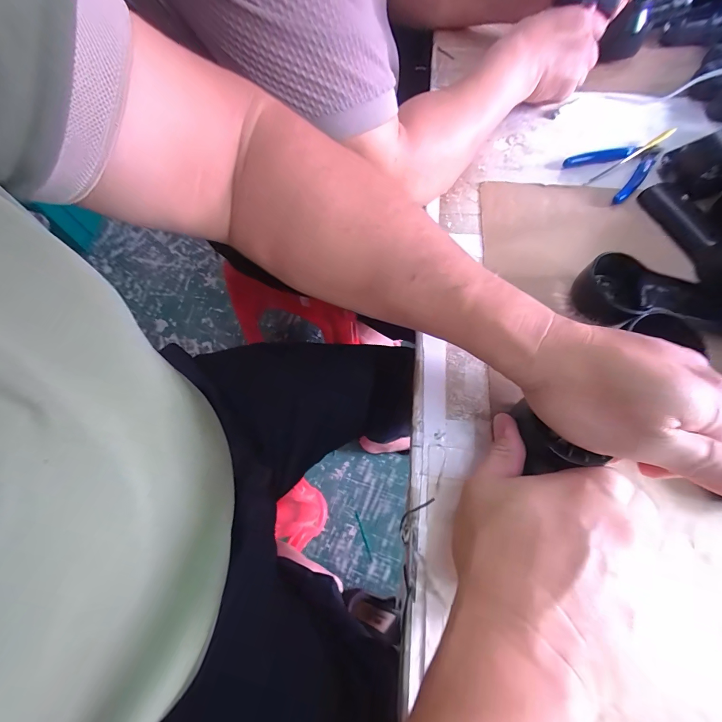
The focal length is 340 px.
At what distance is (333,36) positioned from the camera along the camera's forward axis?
0.787ft

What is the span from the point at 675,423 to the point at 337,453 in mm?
866

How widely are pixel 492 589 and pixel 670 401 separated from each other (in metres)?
0.125

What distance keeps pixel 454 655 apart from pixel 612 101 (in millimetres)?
622

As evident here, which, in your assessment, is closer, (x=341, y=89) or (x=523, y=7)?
(x=341, y=89)

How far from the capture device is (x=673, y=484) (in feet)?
0.825

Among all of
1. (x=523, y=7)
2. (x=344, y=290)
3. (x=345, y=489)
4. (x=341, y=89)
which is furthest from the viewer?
(x=345, y=489)

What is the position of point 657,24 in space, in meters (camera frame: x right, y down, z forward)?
(0.414, -0.471, 0.473)

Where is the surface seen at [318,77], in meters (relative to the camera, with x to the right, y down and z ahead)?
(-0.032, -0.213, 0.253)

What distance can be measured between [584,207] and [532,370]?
0.285 metres

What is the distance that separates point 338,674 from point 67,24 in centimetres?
54.8

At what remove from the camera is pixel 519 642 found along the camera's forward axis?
0.486 ft

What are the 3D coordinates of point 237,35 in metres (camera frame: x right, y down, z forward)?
(-0.087, -0.231, 0.240)

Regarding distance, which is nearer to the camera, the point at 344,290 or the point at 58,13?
the point at 58,13

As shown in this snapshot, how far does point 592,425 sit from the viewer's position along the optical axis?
0.182m

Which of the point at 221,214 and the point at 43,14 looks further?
the point at 221,214

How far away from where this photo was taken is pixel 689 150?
14.38 inches

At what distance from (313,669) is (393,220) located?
0.463 meters

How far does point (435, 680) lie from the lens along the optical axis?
14.8 centimetres

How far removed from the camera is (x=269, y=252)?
0.227 m

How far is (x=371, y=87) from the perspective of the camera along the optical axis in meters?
0.266

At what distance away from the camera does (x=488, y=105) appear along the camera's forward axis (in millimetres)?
382

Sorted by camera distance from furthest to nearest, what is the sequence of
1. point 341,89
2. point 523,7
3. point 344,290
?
point 523,7 → point 341,89 → point 344,290
